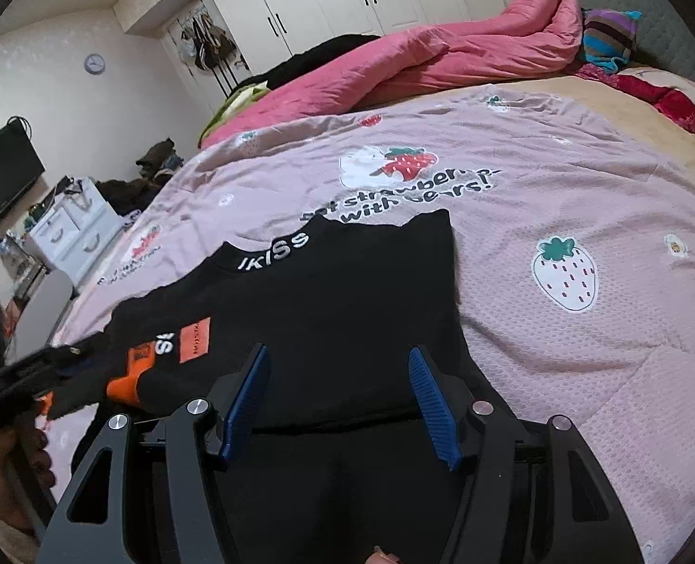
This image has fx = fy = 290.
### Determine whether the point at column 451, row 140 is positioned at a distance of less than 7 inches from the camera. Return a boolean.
false

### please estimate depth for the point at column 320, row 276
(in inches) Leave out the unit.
10

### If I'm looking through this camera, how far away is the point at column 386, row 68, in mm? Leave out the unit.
635

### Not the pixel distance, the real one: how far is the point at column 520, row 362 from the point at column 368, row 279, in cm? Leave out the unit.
13

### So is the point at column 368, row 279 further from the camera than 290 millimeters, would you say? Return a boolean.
false

